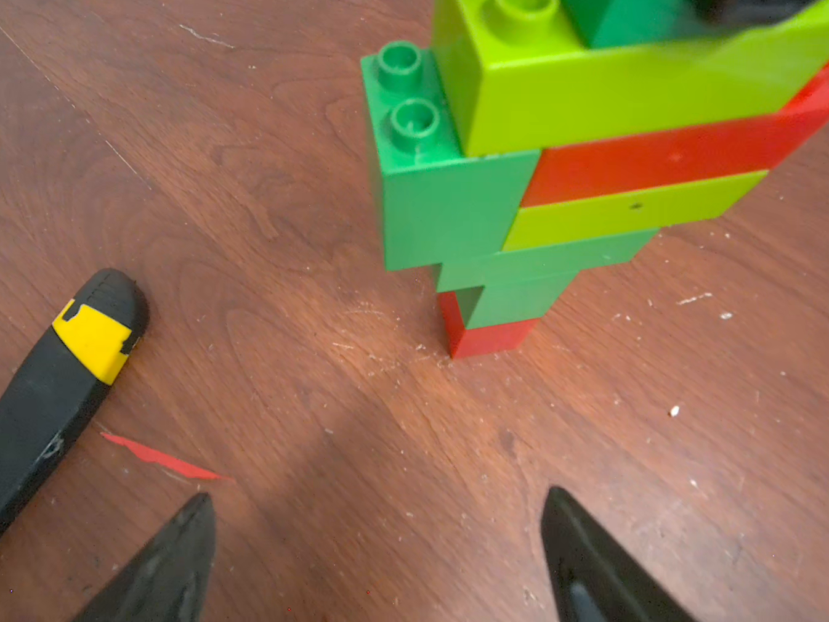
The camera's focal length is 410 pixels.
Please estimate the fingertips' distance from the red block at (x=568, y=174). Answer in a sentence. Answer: From the end effector fingertips to the red block at (x=568, y=174) it is 3.0 inches.
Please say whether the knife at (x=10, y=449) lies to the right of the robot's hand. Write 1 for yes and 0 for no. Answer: 0
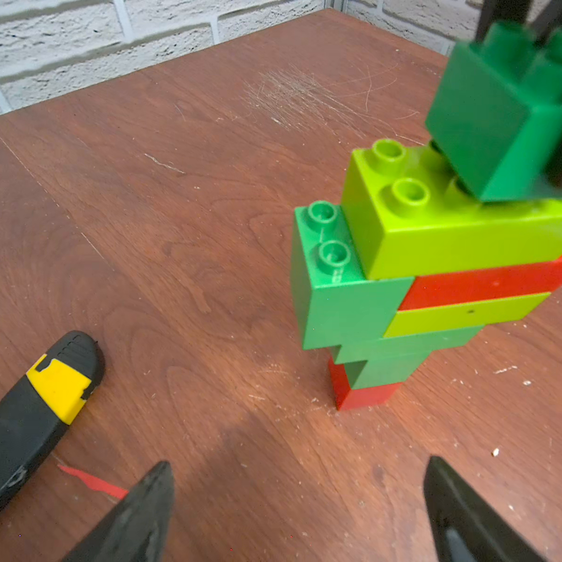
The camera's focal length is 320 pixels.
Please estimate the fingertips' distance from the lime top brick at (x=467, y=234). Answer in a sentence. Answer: From the end effector fingertips to the lime top brick at (x=467, y=234) it is 3.0 inches.
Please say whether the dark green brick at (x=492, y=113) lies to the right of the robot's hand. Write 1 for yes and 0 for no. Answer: 1
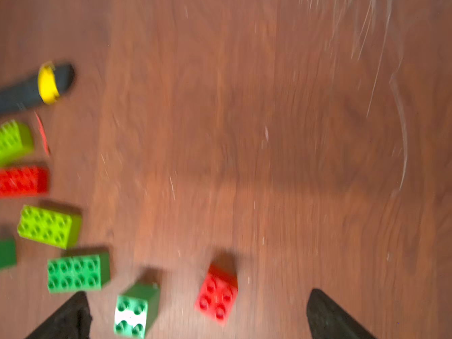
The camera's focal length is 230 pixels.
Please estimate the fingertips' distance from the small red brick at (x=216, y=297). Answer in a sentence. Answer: From the end effector fingertips to the small red brick at (x=216, y=297) it is 5.2 inches.
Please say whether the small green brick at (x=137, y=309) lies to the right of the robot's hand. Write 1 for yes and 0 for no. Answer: 0
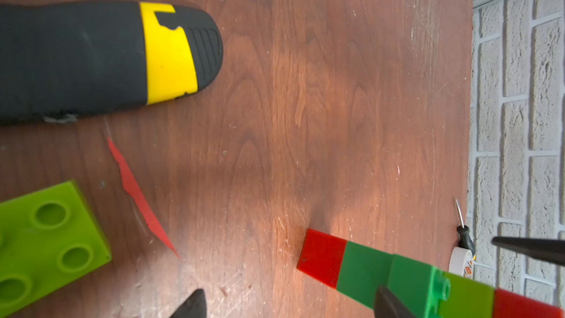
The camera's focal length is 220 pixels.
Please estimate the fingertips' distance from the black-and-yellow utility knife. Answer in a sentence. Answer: From the end effector fingertips to the black-and-yellow utility knife it is 4.6 inches.
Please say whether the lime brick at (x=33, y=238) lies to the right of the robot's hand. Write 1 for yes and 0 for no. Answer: 0
